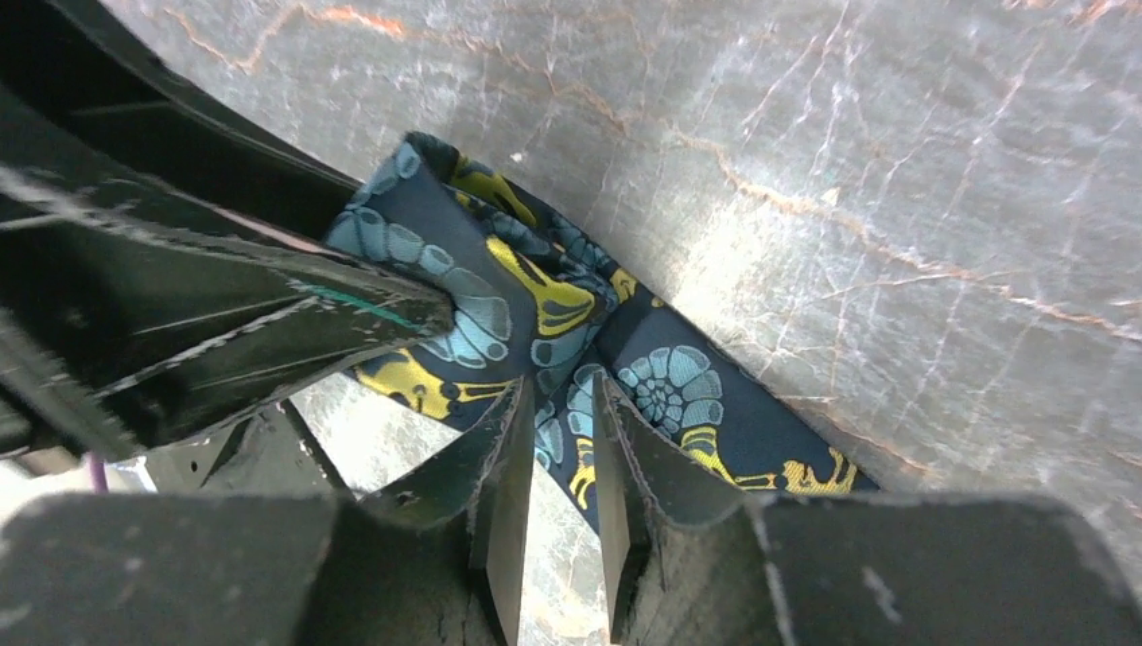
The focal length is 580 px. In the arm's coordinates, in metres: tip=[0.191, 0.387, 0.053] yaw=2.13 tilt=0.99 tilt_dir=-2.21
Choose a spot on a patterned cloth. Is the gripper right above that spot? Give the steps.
Patterned cloth: at (560, 319)
Where the gripper would land: (631, 377)
Error right in the image ≈ -0.005 m
Error up in the image ≈ 0.018 m
Image right, in the arm's axes = (cos(yaw), sin(yaw)) = (cos(2.13), sin(2.13)) = (-0.531, 0.848)
Image up, in the arm's axes = (-sin(yaw), cos(yaw)) = (-0.848, -0.531)
Move = error right × image right + error up × image up = -0.005 × (-0.531, 0.848) + 0.018 × (-0.848, -0.531) = (-0.013, -0.014) m
Goal = tip + move = (0.191, 0.387) + (-0.013, -0.014) = (0.178, 0.373) m
Length of the move = √((-0.013)² + (-0.014)²) = 0.019 m
Lined up (within 0.02 m)? 0.019 < 0.02, so yes
